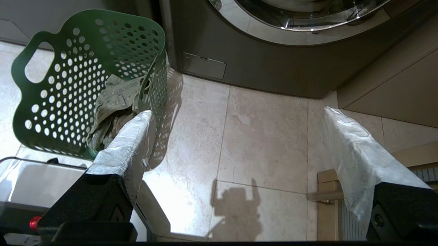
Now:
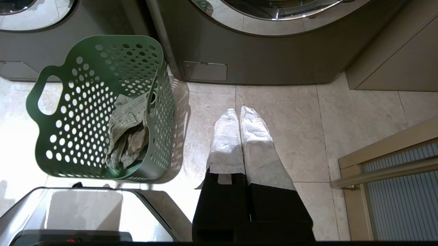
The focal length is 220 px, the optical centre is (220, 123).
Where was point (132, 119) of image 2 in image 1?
[121, 102]
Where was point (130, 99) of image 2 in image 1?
[122, 81]
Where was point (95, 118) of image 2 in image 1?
[82, 94]
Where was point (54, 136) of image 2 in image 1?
[36, 106]
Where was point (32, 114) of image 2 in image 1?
[16, 79]
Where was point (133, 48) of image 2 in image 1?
[135, 30]
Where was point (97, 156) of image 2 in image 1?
[78, 134]
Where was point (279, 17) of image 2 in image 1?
[288, 27]
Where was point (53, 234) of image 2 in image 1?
[19, 208]
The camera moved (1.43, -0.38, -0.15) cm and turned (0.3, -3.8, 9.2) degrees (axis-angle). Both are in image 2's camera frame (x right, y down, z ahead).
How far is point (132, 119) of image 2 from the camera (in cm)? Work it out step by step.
Match in image 1: (121, 102)
Lens distortion: small
With the camera's turn undone = (121, 102) rotated by (-0.3, 3.8, -9.2) degrees = (136, 118)
Disparity in x = 136 - 132 = 4 px, too small to triangulate
Estimated depth ≈ 79.2 cm
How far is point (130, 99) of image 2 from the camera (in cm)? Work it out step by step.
Match in image 1: (122, 81)
Lens distortion: small
With the camera's turn undone = (122, 81) rotated by (-0.3, 3.8, -9.2) degrees = (134, 98)
Disparity in x = 134 - 130 = 4 px, too small to triangulate
Estimated depth ≈ 84.7 cm
